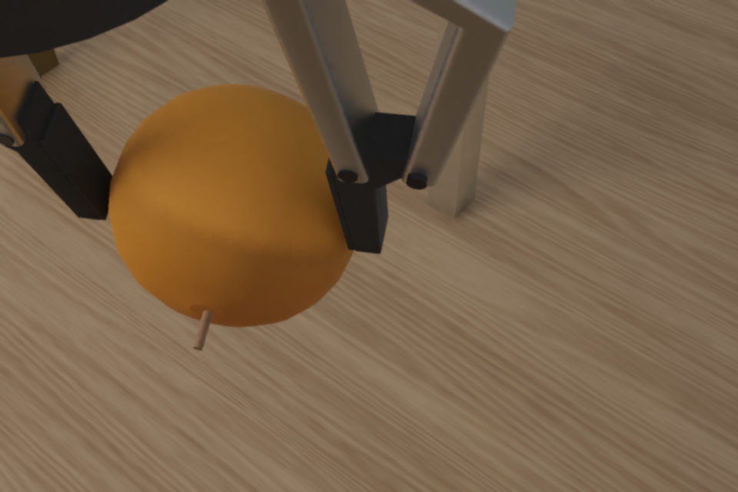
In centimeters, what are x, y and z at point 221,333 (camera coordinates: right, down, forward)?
(-23.5, 13.9, 142.2)

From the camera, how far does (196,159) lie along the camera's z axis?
0.710 feet

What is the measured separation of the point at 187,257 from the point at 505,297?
127.5 centimetres

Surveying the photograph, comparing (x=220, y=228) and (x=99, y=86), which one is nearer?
(x=220, y=228)

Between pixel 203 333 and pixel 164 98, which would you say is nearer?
pixel 203 333

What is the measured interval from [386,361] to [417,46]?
31.02 inches

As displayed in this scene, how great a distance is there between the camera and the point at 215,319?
9.41 inches

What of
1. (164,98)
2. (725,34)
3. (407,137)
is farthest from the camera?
(725,34)

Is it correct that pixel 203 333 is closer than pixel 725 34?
Yes

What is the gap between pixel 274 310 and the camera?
0.770 feet

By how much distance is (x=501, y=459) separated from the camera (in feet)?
4.190

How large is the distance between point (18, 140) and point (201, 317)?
0.215 feet

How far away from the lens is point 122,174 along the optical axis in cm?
22.8

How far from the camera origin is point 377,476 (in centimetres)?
126.2

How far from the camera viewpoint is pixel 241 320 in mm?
238

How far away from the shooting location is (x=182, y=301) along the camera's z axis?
0.233 m

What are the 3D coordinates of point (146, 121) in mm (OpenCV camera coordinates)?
(-58, -33, 235)

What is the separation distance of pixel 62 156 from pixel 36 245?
1.413 meters

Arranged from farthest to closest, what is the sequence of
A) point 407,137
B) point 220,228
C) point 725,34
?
point 725,34
point 220,228
point 407,137

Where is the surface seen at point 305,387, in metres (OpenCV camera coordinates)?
(-0.096, 0.215, 1.356)

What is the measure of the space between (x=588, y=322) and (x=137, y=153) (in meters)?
1.279

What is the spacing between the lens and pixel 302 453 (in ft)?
4.216
